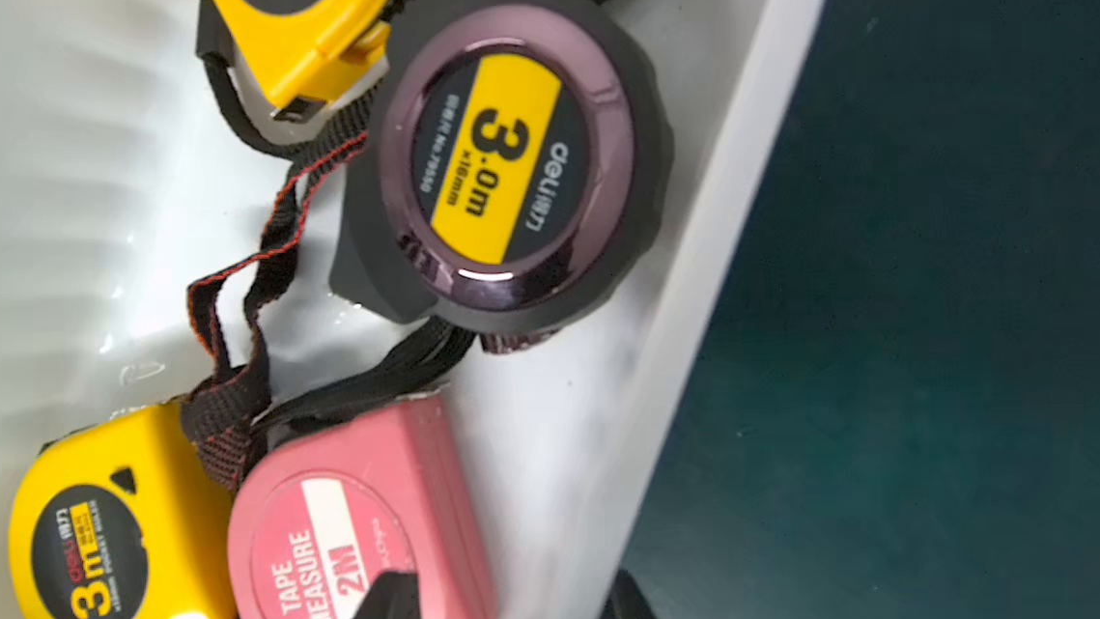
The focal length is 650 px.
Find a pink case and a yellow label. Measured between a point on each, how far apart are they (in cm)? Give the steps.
Pink case: at (352, 504), depth ≈ 14.3 cm
Yellow label: at (513, 89), depth ≈ 11.5 cm
Gap in the image plane ≈ 8.6 cm
Depth gap = 14.3 - 11.5 = 2.8 cm
Distance = √(gap in the image plane² + depth gap²) = √(8.6² + 2.8²) = 9.0 cm
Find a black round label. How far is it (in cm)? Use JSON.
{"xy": [89, 556], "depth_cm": 15.8}
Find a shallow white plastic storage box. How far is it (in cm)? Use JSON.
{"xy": [24, 214], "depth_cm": 16.7}
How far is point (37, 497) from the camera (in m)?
0.163
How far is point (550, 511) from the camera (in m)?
0.150
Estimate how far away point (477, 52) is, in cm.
11.7
